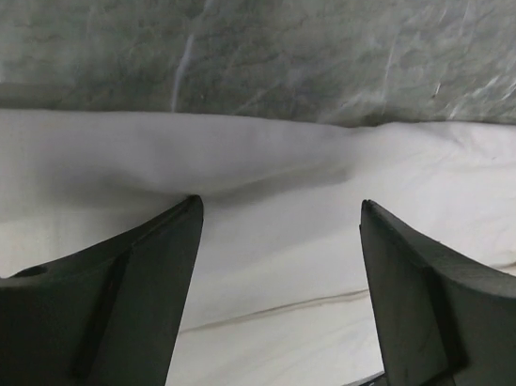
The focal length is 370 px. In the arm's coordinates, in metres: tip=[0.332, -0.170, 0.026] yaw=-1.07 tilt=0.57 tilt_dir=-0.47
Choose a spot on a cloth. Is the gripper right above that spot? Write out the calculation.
Cloth: pixel (279, 311)
Where the gripper would land: (264, 186)
Error right in the picture ≈ 0.008 m
Error up in the picture ≈ -0.101 m
Picture right, in the arm's axes = (cos(yaw), sin(yaw)) = (cos(-1.07), sin(-1.07)) = (0.480, -0.877)
Picture up, in the arm's axes = (-sin(yaw), cos(yaw)) = (0.877, 0.480)
Move = error right × picture right + error up × picture up = 0.008 × (0.480, -0.877) + (-0.101) × (0.877, 0.480) = (-0.085, -0.055) m
Target = tip + move = (0.332, -0.170) + (-0.085, -0.055) = (0.247, -0.225) m
Distance to move = √((-0.085)² + (-0.055)²) = 0.101 m
Lined up (within 0.02 m)? 0.101 ≥ 0.02, so no
